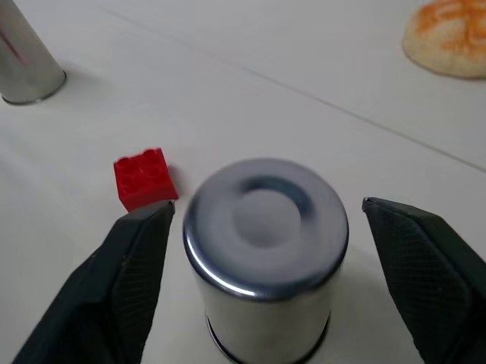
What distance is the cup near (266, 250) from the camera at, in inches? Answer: 3.2 inches
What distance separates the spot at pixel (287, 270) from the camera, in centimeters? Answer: 7.9 centimeters
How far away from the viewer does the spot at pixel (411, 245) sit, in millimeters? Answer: 75 millimeters
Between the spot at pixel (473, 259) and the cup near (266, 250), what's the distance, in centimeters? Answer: 4.6 centimeters
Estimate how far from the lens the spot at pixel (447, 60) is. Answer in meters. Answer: 0.251 meters
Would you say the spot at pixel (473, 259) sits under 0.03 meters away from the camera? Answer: no
